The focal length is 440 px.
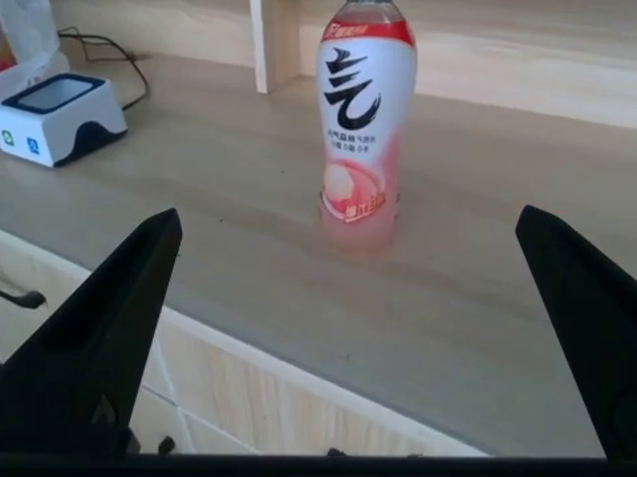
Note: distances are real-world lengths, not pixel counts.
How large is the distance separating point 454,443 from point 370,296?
0.117m

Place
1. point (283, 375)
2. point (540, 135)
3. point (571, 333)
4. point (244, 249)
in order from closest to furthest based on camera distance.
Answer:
point (571, 333), point (283, 375), point (244, 249), point (540, 135)

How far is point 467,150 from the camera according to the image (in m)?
0.503

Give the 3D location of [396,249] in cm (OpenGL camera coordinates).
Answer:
(6.5, -1.0, -36.7)

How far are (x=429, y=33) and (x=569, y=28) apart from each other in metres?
0.169

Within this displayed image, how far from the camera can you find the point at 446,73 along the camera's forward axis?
0.608m

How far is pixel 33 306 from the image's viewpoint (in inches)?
17.44

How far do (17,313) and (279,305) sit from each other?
383 millimetres

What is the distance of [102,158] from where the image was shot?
508 mm

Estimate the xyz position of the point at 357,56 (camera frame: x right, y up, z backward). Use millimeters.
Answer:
(22, 106, -252)

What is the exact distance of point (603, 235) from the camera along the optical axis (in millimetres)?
379

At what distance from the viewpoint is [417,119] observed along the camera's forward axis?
22.51 inches

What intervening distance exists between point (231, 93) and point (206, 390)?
467 mm

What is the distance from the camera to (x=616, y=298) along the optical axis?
8.7 centimetres

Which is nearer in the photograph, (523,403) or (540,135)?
(523,403)

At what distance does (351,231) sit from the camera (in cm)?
32.9

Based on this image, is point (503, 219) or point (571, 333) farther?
point (503, 219)

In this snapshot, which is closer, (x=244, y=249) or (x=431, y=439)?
(x=431, y=439)

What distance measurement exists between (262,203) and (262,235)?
50 mm

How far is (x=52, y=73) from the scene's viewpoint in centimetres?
65.8

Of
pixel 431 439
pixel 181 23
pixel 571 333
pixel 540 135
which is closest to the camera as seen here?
pixel 571 333

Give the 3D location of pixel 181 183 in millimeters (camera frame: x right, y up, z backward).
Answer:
(-145, 58, -459)

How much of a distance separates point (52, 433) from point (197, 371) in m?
0.298
